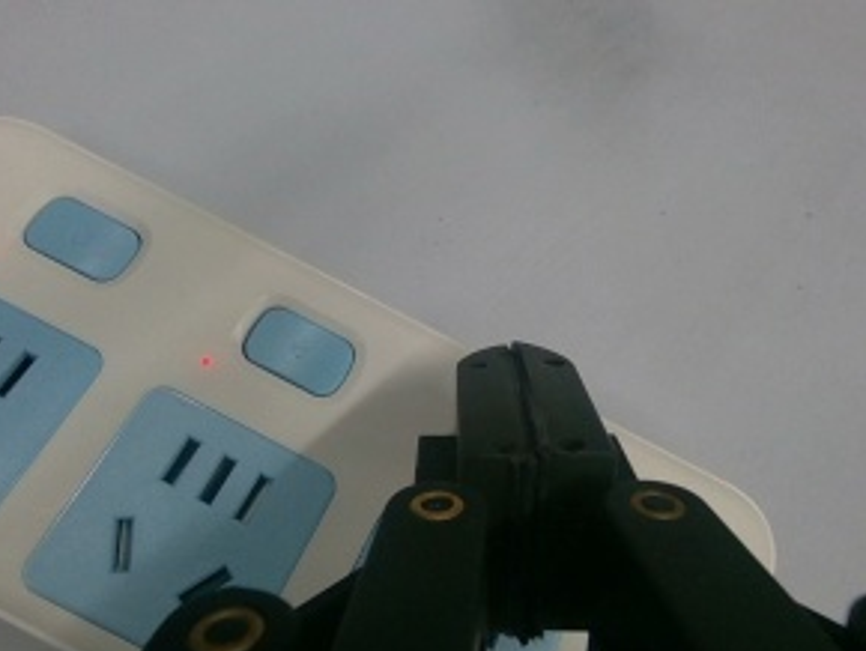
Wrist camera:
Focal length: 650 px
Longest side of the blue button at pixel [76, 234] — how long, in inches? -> 0.7in.
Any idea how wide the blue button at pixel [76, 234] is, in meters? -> 0.011m.
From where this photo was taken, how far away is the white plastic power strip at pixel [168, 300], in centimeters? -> 10.9cm.
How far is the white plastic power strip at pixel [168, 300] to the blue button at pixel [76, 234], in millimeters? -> 20mm.
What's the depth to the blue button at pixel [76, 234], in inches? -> 4.3in.
